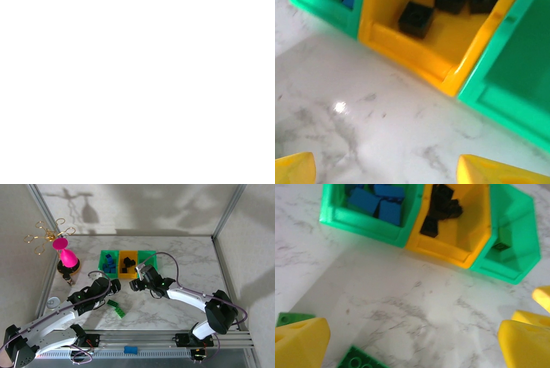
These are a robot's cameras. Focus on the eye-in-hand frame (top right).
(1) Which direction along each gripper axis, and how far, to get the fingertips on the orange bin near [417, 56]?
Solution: right by 2.9 centimeters / up by 1.0 centimeters / forward by 12.5 centimeters
